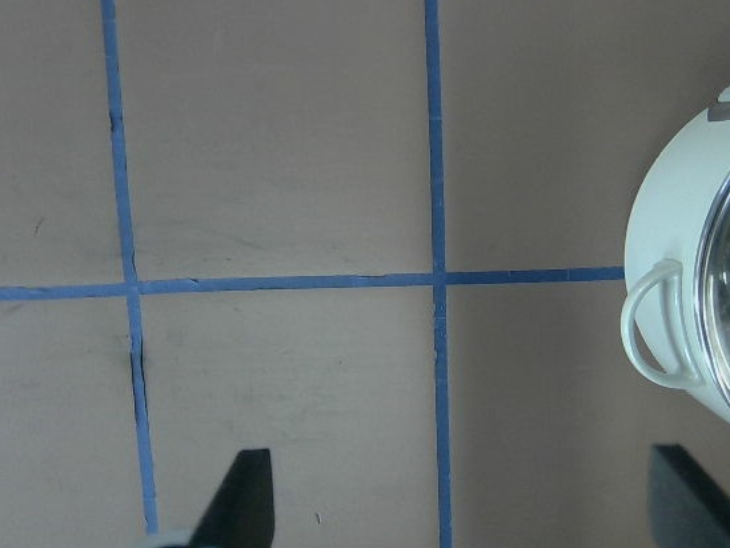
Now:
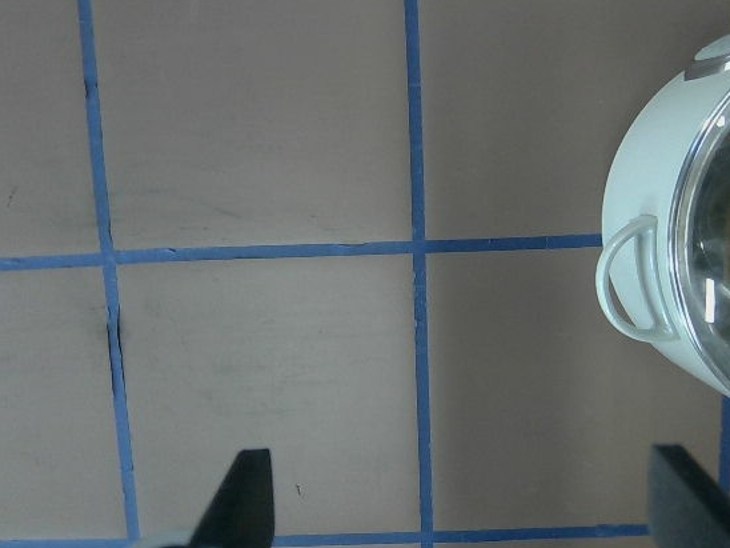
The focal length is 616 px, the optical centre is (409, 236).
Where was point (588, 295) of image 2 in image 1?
[609, 329]
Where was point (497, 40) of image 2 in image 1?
[519, 74]
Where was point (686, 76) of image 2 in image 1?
[710, 116]
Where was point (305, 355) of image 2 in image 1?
[326, 385]
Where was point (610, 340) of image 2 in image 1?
[631, 373]
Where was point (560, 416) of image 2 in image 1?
[580, 448]
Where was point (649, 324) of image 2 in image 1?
[674, 367]
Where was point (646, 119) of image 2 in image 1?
[670, 156]
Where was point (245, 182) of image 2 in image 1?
[267, 214]
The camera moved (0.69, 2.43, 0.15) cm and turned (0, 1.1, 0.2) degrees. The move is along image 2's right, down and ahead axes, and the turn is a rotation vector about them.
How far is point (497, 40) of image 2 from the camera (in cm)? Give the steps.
In image 1: (519, 74)
Lens distortion: small
Corrected for the turn = (519, 74) rotated by (0, -1.1, -0.2) degrees = (506, 74)
Parallax in y = 74 − 40 = 34 px
Pixels from centre = 74 − 236 = -162 px
Depth = (focal length × move down − pixels from centre × move ahead) / parallax = (616 × 2.43 − (-162) × 0.15) / 34 = (1496.88 − (-24.3)) / 34 = 1521.18 / 34 = 44.7 cm
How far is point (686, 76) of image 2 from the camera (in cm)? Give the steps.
In image 1: (710, 116)
Lens distortion: small
Corrected for the turn = (710, 116) rotated by (0, -1.1, -0.2) degrees = (695, 116)
Parallax in y = 116 − 76 = 40 px
Pixels from centre = 116 − 236 = -120 px
Depth = (focal length × move down − pixels from centre × move ahead) / parallax = (616 × 2.43 − (-120) × 0.15) / 40 = (1496.88 − (-18)) / 40 = 1514.88 / 40 = 37.9 cm
